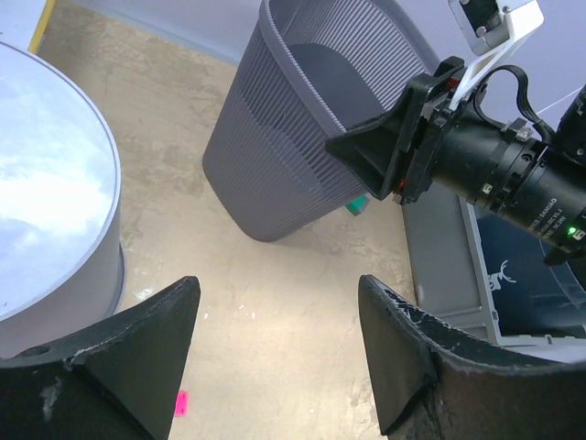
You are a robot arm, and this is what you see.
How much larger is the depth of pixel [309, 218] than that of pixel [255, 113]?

74 millimeters

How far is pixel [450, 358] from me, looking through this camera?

64 millimeters

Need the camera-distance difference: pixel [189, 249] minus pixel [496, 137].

283 millimeters

